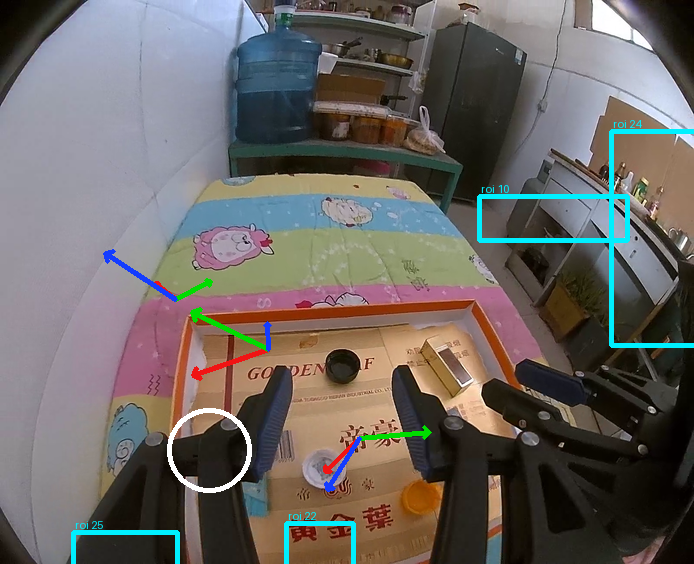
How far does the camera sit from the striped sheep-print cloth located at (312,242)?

365 mm

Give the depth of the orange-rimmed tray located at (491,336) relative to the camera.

250 mm

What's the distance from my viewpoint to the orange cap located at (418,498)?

155 mm

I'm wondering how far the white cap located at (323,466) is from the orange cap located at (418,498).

77 mm

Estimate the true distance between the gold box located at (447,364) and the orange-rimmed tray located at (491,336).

69 mm

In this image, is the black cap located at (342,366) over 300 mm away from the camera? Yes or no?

no

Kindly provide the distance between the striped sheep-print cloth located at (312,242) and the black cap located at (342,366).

199 mm

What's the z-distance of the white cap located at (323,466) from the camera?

165 mm

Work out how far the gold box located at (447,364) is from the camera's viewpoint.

226 mm

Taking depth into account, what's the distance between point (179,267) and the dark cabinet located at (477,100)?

2016 mm

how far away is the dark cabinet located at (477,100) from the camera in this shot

1264 mm

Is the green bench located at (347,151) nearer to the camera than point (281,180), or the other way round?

point (281,180)

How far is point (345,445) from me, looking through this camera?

185 mm

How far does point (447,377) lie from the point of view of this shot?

225 mm

